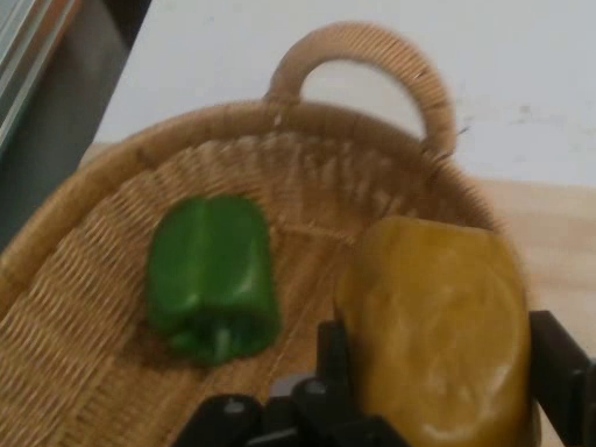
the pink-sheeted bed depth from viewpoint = No pink-sheeted bed visible
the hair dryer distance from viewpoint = Not in view
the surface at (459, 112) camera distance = 46.8 cm
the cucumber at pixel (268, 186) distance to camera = No cucumber visible
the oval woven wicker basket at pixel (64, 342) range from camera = 38.1 cm
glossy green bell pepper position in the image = (212, 275)
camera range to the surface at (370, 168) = 40.5 cm
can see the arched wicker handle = Yep
